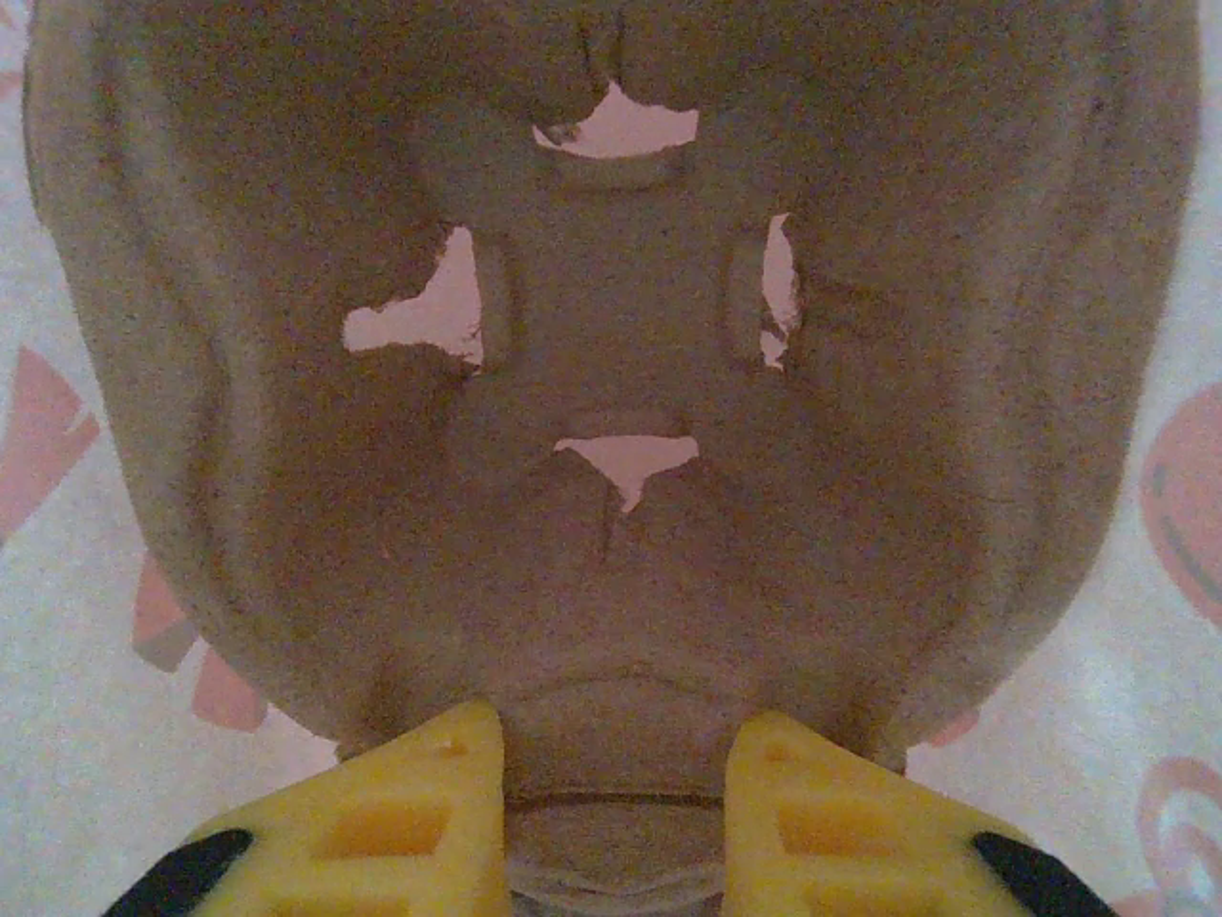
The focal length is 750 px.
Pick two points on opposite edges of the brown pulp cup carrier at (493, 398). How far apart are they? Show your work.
Actual size: about 10.4 cm
Edges: (104, 398), (1137, 398)
Apparent size = 1137 - 104 = 1033 px
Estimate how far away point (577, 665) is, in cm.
8.7
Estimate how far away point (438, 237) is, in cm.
10.8
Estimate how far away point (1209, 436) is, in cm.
17.3
